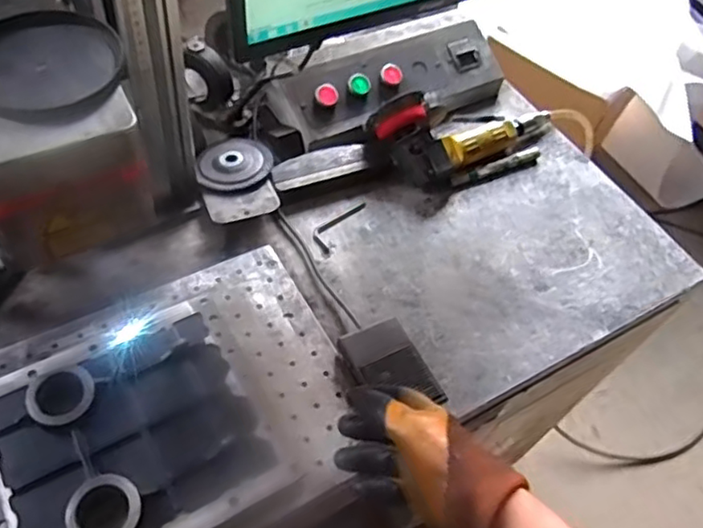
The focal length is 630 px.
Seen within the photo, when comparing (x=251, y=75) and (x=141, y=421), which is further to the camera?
(x=251, y=75)

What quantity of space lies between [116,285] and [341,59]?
40.2cm

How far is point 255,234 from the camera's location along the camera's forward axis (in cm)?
72.2

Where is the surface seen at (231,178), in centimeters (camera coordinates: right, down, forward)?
(-14.1, -10.0, 73.6)

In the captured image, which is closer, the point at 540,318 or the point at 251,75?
the point at 540,318

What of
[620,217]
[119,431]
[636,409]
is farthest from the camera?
[636,409]

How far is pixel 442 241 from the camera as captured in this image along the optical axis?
0.761m

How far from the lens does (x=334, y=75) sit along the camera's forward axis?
0.806 meters

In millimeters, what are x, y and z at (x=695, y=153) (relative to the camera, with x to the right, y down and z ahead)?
(928, -299, 1762)

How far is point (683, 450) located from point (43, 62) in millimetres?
1541

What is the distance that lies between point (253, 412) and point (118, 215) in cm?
24.6

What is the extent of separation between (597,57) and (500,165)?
103.8 cm

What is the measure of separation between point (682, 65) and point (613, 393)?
85.1 cm

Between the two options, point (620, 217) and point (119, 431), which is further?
point (620, 217)

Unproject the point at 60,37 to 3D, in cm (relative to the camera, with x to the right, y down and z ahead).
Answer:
(-17.9, -13.9, 37.9)

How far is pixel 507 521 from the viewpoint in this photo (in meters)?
0.412

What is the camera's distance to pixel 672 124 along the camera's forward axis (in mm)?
1553

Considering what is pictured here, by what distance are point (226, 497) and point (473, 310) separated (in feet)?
1.088

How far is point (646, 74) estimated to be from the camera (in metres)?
1.612

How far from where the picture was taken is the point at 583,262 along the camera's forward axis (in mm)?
768

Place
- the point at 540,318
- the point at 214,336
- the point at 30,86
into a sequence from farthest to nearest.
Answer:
the point at 540,318 → the point at 214,336 → the point at 30,86

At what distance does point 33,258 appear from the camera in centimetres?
38.2

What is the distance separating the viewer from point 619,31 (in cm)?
164.1
